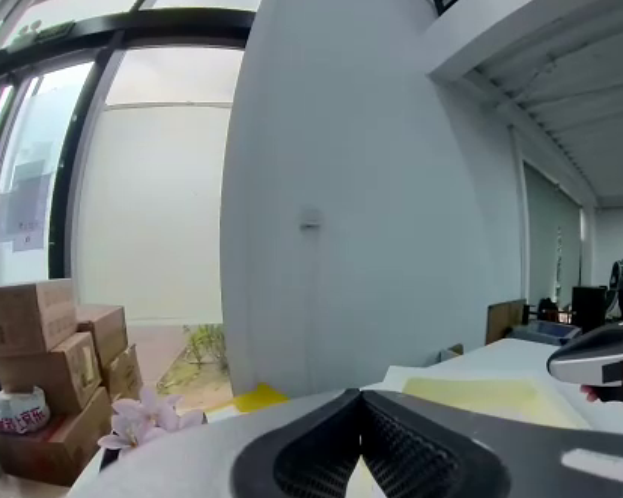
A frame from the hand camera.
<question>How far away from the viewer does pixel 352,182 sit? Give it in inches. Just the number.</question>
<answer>42</answer>
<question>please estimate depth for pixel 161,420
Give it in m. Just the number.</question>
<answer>0.16</answer>
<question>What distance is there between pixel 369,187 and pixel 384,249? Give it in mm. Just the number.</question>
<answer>319</answer>
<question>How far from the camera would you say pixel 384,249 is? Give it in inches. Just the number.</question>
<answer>43</answer>
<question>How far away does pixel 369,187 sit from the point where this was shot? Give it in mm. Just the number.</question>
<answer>1101</answer>
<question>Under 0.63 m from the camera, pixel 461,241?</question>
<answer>no</answer>
